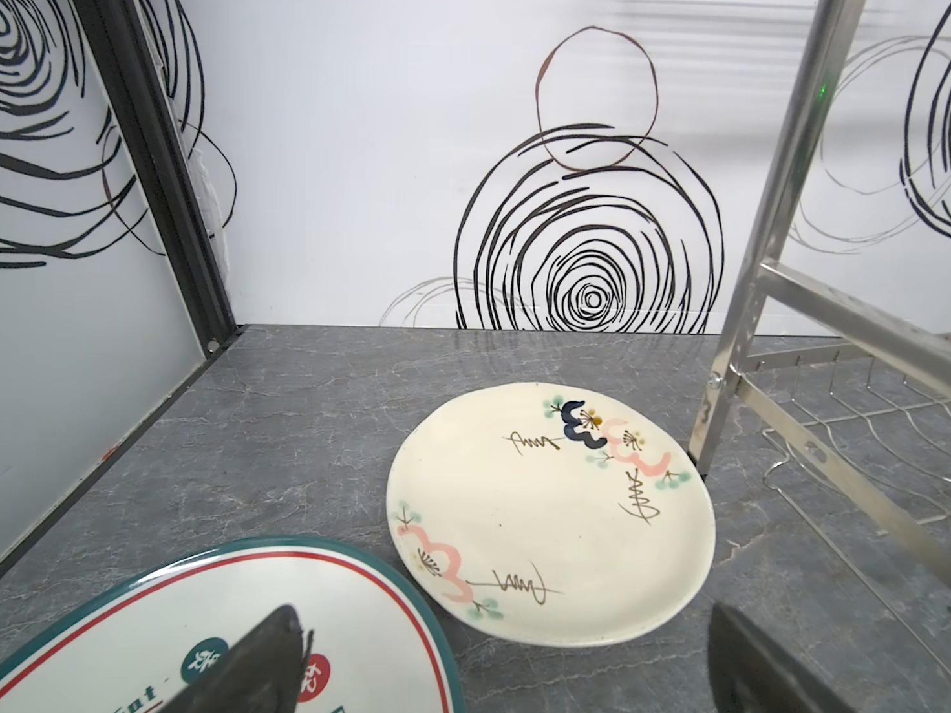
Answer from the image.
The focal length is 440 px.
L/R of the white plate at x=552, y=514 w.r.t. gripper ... right
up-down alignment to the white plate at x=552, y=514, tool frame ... down 10.7 cm
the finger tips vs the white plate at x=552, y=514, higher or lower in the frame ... lower
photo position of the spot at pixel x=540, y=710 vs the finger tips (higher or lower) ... lower
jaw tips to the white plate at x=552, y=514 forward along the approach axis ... 14.7 cm
